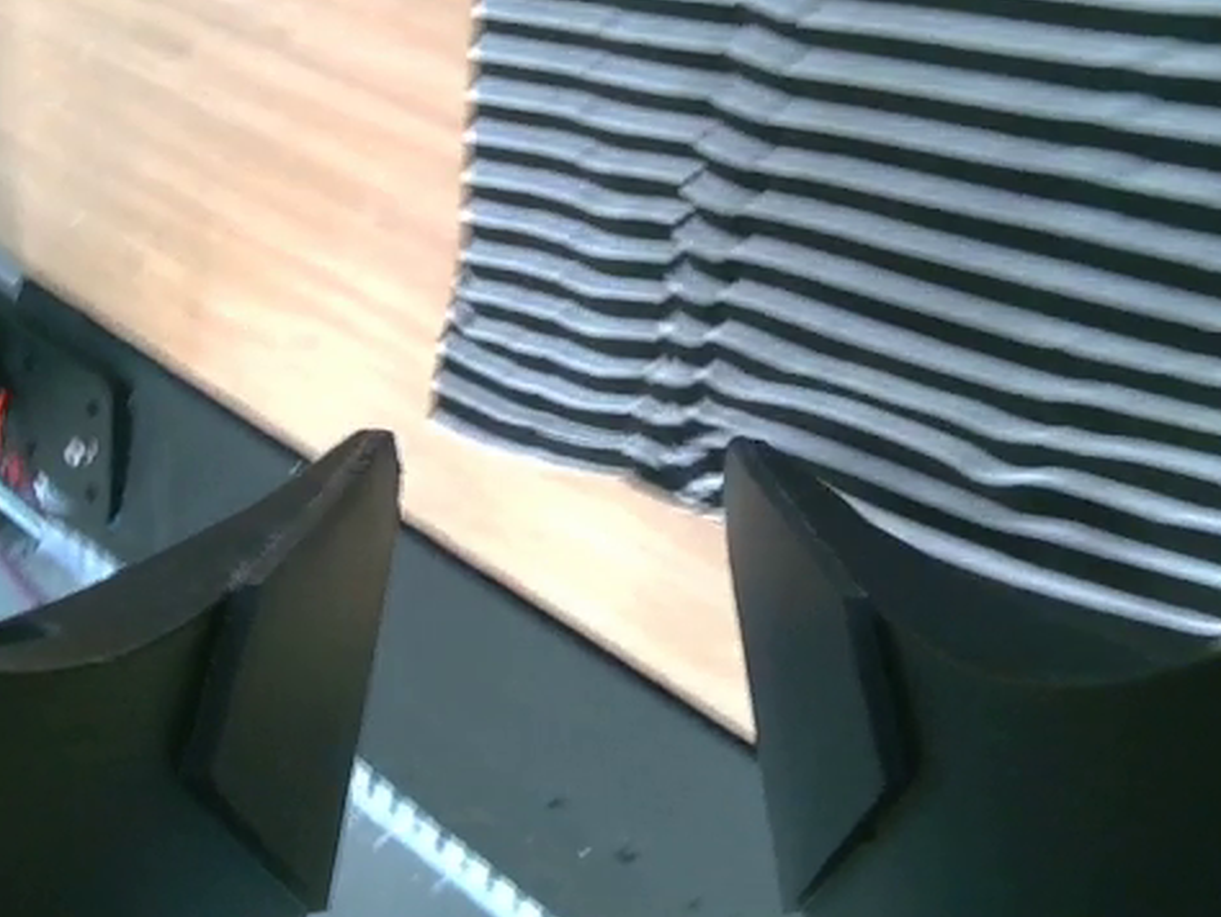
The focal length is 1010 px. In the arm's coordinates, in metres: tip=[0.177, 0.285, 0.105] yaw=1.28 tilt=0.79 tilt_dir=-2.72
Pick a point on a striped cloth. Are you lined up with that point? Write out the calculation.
Striped cloth: at (933, 86)
Going straight down, the gripper lands at: (791, 307)
Error right in the picture ≈ 0.025 m
Error up in the picture ≈ 0.049 m
Picture right, in the arm's axes = (cos(yaw), sin(yaw)) = (cos(1.28), sin(1.28)) = (0.287, 0.958)
Picture up, in the arm's axes = (-sin(yaw), cos(yaw)) = (-0.958, 0.287)
Move = error right × picture right + error up × picture up = 0.025 × (0.287, 0.958) + 0.049 × (-0.958, 0.287) = (-0.040, 0.038) m
Target = tip + move = (0.177, 0.285) + (-0.040, 0.038) = (0.137, 0.323) m
Distance to move = √((-0.040)² + 0.038²) = 0.055 m
Lined up (within 0.02 m)? 0.055 ≥ 0.02, so no
